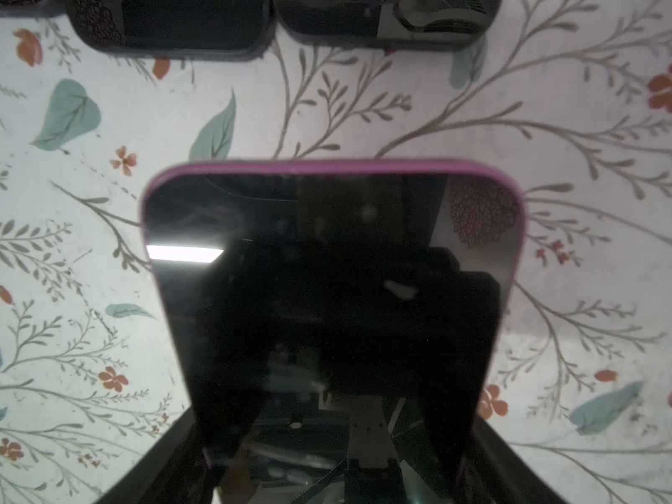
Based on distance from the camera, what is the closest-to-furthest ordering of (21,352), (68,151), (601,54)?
(601,54) → (68,151) → (21,352)

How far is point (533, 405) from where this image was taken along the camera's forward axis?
128 millimetres

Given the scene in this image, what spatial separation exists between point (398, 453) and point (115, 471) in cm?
17.6

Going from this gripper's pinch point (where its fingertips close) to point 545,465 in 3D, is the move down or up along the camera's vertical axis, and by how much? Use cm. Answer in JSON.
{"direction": "down", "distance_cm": 4.6}

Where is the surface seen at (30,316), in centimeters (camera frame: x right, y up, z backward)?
(-14.9, -2.9, -13.5)

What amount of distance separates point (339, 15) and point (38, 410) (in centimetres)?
22.9

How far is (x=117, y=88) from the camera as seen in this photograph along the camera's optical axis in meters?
0.10

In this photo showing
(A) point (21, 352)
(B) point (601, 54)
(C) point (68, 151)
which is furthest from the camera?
(A) point (21, 352)

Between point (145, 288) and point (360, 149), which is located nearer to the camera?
point (360, 149)

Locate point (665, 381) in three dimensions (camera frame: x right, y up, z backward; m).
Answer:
(0.138, -0.051, -0.121)

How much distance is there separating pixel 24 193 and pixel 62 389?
95 mm

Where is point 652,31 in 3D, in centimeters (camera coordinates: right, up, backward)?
(10.0, 6.6, -8.9)

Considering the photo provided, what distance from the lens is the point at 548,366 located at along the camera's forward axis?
0.402 ft

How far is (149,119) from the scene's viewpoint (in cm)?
10.7

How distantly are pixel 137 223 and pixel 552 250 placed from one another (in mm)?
169

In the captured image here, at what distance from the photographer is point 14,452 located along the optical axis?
16.1 cm

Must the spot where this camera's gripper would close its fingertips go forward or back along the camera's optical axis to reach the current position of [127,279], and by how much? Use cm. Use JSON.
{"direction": "forward", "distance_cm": 3.1}

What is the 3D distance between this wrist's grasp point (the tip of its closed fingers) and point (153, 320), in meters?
0.09

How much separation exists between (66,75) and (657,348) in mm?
255

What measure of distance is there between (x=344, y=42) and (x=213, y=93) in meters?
0.05

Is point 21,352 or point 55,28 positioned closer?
point 55,28

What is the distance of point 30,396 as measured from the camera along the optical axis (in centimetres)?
14.9

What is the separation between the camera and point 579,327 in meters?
0.12

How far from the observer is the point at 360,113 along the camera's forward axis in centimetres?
10.1

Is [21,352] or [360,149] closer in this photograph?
[360,149]

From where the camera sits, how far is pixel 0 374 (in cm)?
14.6

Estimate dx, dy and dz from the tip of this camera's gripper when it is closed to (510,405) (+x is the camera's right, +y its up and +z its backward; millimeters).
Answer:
(81, -16, -33)
